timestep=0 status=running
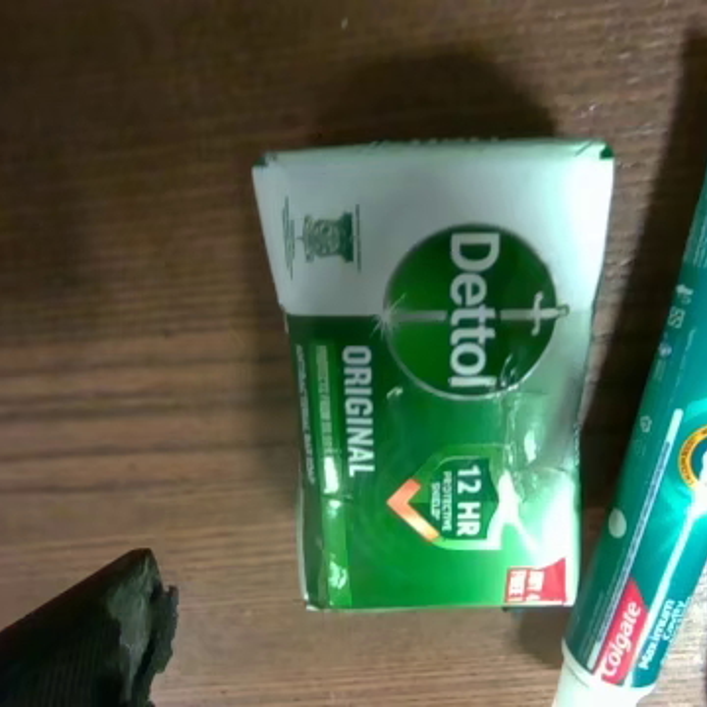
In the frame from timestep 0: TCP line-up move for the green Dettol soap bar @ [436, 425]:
0.4 cm to the right, 1.5 cm up
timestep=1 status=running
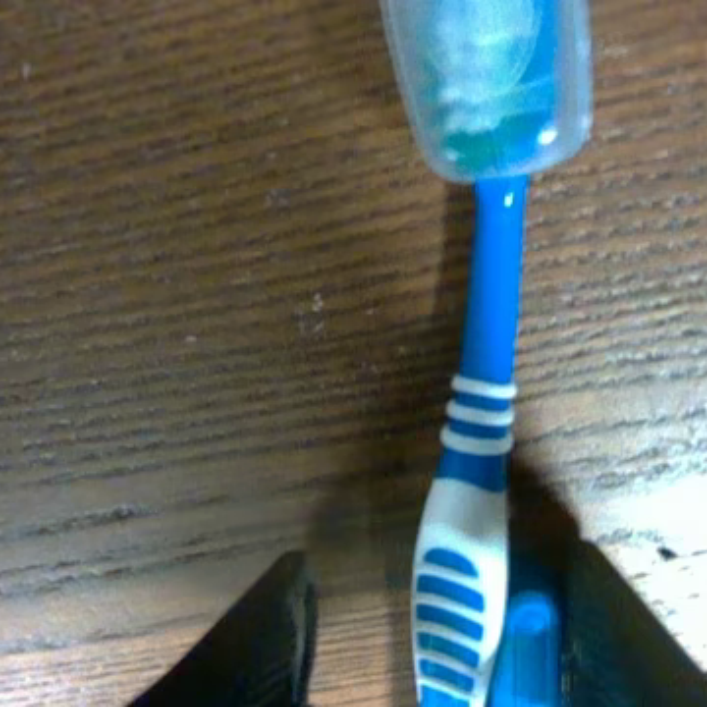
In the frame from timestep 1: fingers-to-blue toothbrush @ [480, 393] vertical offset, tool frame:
3.1 cm up
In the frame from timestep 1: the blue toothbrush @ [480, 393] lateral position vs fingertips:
0.9 cm to the right
